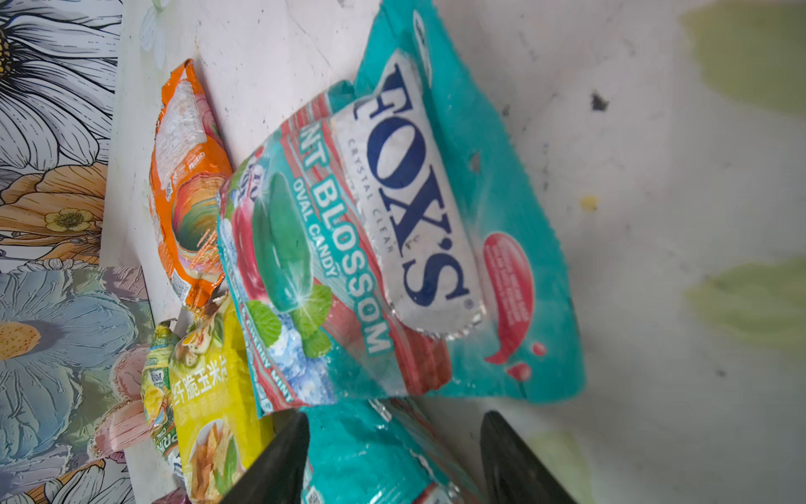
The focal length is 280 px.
Where is the teal packet at pixel (393, 261) relative to the orange packet at pixel (191, 169) in the image, left or right?
right
Against the teal packet at pixel (393, 261), is the orange packet at pixel (191, 169) farther from or nearer to the camera? Reply farther or closer.
farther
For the teal packet at pixel (393, 261) to reach the yellow packet at pixel (222, 434), which depth direction relative to the camera is needed: farther or closer?
farther
Relative to the teal packet at pixel (393, 261), which way is the yellow packet at pixel (222, 434) in the photo: right or left?
left
I need the image direction: is the yellow packet at pixel (222, 434) up or down from the orange packet at pixel (191, 169) in this shot?
down
For reaching the orange packet at pixel (191, 169), does the teal packet at pixel (393, 261) go up or down in the picture?
up
